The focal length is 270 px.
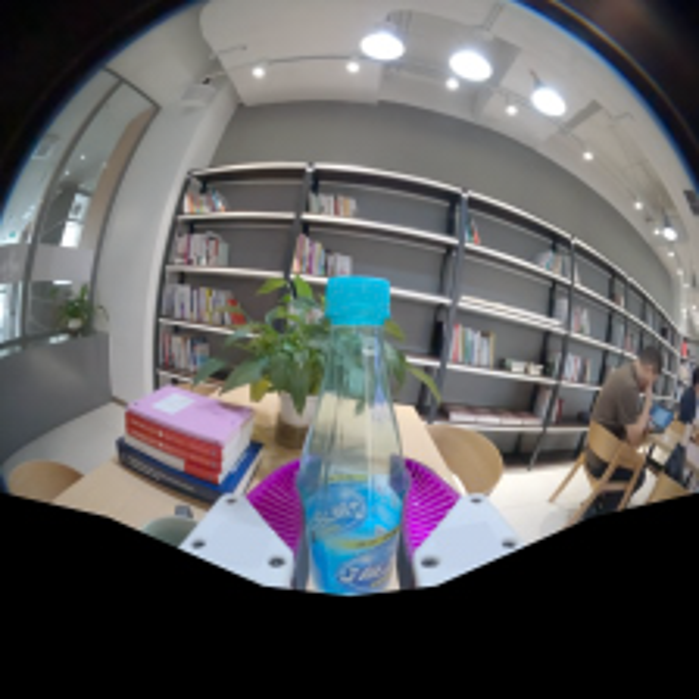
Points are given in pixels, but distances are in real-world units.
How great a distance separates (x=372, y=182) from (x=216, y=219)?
127.6 cm

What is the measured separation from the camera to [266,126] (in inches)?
71.00

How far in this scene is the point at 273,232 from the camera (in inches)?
76.42

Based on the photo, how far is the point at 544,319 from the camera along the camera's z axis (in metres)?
1.677

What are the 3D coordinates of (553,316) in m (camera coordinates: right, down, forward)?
(1.766, -0.278, 1.867)

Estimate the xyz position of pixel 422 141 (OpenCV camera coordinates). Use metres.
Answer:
(0.631, -1.806, 1.801)

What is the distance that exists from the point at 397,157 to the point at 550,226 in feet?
4.559

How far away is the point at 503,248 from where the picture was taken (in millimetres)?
1884

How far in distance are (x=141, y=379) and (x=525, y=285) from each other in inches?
129.31

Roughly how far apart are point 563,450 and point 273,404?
3.034m

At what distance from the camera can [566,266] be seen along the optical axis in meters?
1.695

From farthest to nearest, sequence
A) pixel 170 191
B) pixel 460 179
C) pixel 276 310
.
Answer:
1. pixel 460 179
2. pixel 170 191
3. pixel 276 310

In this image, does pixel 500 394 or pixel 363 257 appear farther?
pixel 500 394

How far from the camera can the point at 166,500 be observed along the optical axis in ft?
0.963

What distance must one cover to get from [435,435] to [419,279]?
4.414 ft

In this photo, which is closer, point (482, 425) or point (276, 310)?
point (276, 310)

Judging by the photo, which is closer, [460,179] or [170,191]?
[170,191]

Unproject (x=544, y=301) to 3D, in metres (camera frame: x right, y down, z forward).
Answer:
(1.707, -0.419, 1.925)

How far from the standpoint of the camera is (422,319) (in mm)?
2004

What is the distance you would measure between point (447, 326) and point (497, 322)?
0.618 m

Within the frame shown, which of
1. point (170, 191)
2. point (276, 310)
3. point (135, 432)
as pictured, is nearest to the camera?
point (135, 432)

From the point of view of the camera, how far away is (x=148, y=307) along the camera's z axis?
1652 millimetres

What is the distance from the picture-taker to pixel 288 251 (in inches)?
66.30
